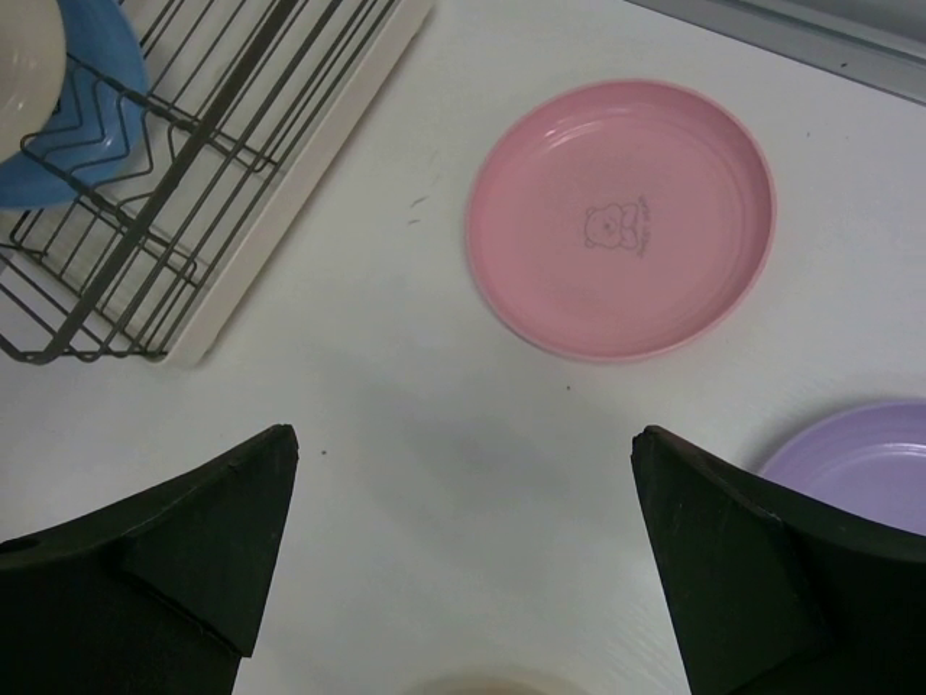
Can the hand, opened 0.3 m, get around the pink plate at (622, 220)?
A. Yes
B. No
Answer: A
What distance separates the pink plate at (622, 220) from the camera?
A. 0.22 m
B. 0.39 m
C. 0.12 m
D. 0.71 m
Answer: B
From this vantage point, how far off is the blue plate at (91, 131)?
A. 0.06 m
B. 0.23 m
C. 0.11 m
D. 0.46 m
Answer: D
